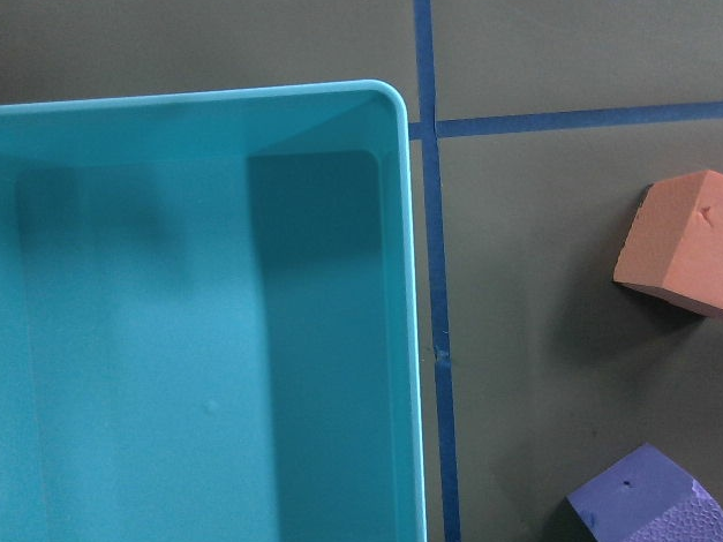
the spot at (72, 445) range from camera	33.7 cm
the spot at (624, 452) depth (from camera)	33.0 cm
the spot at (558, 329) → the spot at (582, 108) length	13.2 cm
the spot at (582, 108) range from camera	31.8 cm
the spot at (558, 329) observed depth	32.6 cm
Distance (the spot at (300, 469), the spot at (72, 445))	14.6 cm
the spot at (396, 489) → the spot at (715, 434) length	19.9 cm
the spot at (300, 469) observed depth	33.4 cm
